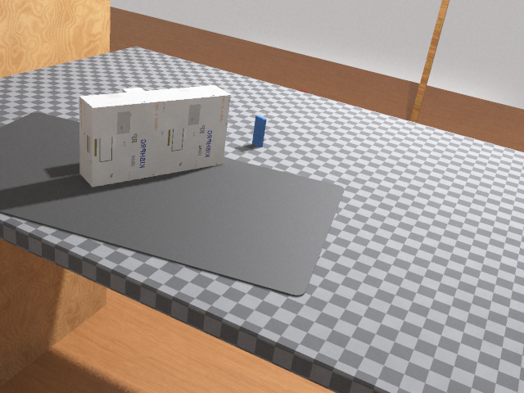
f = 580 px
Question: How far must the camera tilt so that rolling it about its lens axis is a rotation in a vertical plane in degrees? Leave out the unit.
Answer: 27

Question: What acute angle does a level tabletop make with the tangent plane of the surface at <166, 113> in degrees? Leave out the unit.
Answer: 90

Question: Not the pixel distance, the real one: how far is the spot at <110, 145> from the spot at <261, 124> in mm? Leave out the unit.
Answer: 288

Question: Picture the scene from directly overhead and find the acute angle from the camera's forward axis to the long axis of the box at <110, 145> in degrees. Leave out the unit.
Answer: 49

